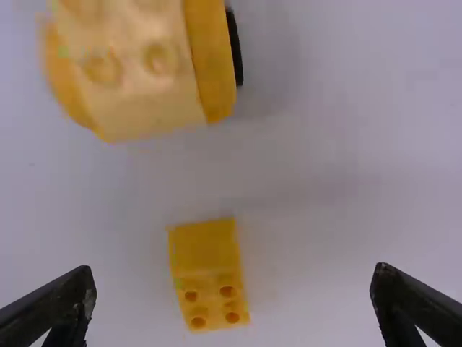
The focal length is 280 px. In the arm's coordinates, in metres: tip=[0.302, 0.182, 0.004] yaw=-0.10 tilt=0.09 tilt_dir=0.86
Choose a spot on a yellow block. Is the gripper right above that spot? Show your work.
Yellow block: pixel (209, 275)
Spot straight below the gripper: (229, 216)
Offset right in the picture ≈ -0.009 m
Offset up in the picture ≈ -0.016 m
Picture right, in the arm's axes = (cos(yaw), sin(yaw)) = (cos(-0.10), sin(-0.10)) = (0.995, -0.100)
Picture up, in the arm's axes = (-sin(yaw), cos(yaw)) = (0.100, 0.995)
Move = offset right * picture right + offset up * picture up = -0.009 * (0.995, -0.100) + (-0.016) * (0.100, 0.995) = (-0.011, -0.015) m
Target = tip + move = (0.302, 0.182) + (-0.011, -0.015) = (0.291, 0.167) m
Distance to move = sqrt((-0.011)^2 + (-0.015)^2) = 0.019 m
Lined up (within 0.02 m)? 0.019 < 0.02, so yes
